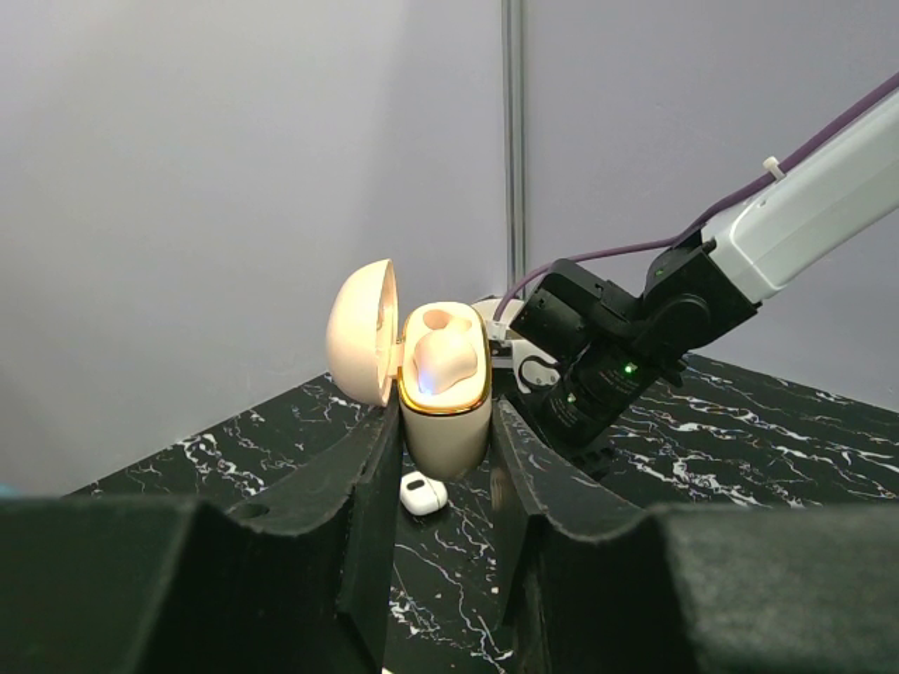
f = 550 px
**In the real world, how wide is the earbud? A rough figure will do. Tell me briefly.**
14 mm

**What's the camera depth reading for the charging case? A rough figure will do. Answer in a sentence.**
Its depth is about 120 mm.

